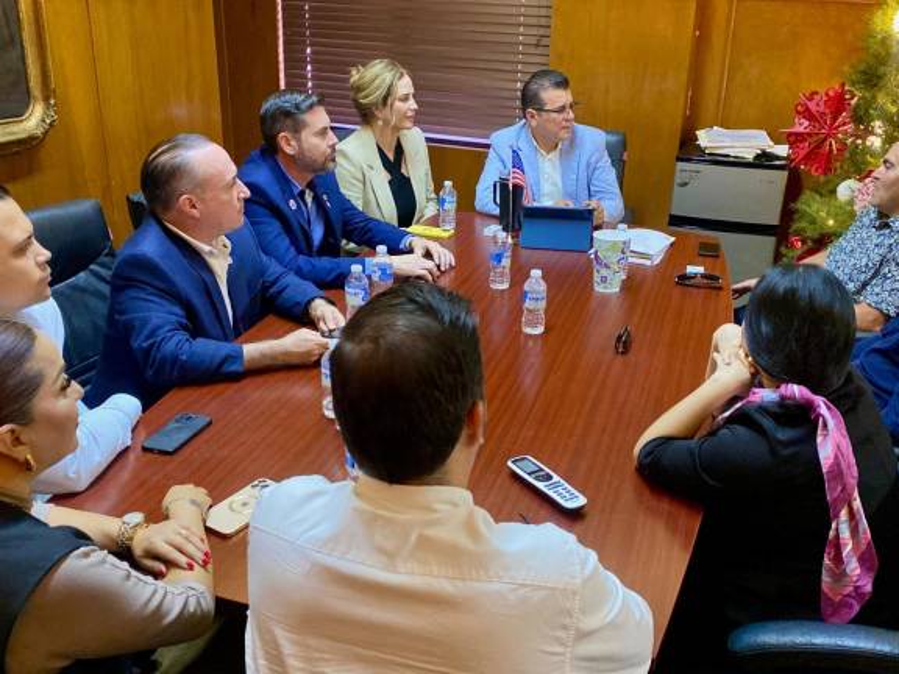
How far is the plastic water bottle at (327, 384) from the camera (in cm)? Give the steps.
Edge pixels: (330, 338), (326, 418)
Real size across the view ≈ 16.7 cm
Size in the image = √((330 − 326)² + (418 − 338)²) = 80 px
Focal length ≈ 830 px
Distance from the camera = focal length × real size / size in the image = 830 × 16.7 / 80 = 173.3 cm
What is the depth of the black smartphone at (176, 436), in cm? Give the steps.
Edge pixels: (151, 452), (203, 414)
Real size across the view ≈ 12.4 cm
Size in the image = √((203 − 151)² + (452 − 414)²) = 64 px
Distance from the camera = focal length × real size / size in the image = 830 × 12.4 / 64 = 160.8 cm
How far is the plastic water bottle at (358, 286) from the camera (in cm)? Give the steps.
Edge pixels: (353, 263), (356, 311)
Real size across the view ≈ 13.5 cm
Size in the image = √((356 − 353)² + (311 − 263)²) = 48 px
Distance from the camera = focal length × real size / size in the image = 830 × 13.5 / 48 = 233.4 cm
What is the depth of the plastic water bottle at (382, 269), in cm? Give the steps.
Edge pixels: (382, 244), (382, 291)
Real size across the view ≈ 13.9 cm
Size in the image = 291 − 244 = 47 px
Distance from the camera = focal length × real size / size in the image = 830 × 13.9 / 47 = 245.5 cm
